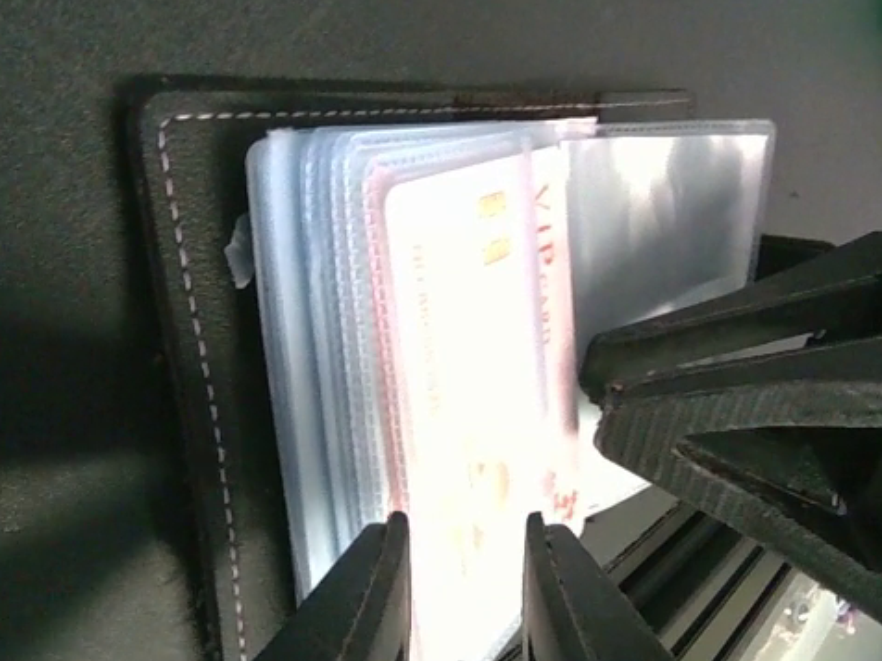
After a 1 centimetre push forward along its pointing axis, is the end effector still shy of the card holder @ [191, 126]? True or false?

True.

Side offset from my fingertips to the card holder @ [191, 126] in cm? A rough figure will do. Answer in a sentence.

The left-right offset of the card holder @ [191, 126] with respect to the end effector is 4 centimetres left.

up or down in the picture so the gripper points at the card holder @ [191, 126]
Answer in a sentence.

For the jaws to point directly at the card holder @ [191, 126], the camera frame direction is up.

